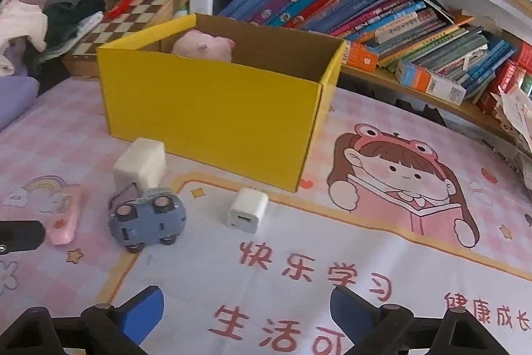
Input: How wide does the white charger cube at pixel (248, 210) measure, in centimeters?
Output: roughly 2.8 centimeters
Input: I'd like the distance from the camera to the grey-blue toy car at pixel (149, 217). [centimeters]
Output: roughly 22.4 centimeters
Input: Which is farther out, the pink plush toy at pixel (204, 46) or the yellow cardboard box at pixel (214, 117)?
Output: the pink plush toy
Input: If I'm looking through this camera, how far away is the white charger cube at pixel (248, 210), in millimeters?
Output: roughly 251 millimeters
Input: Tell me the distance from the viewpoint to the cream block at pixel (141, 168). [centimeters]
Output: roughly 25.2 centimeters
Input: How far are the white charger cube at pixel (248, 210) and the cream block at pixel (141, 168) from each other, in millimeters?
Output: roughly 100 millimeters
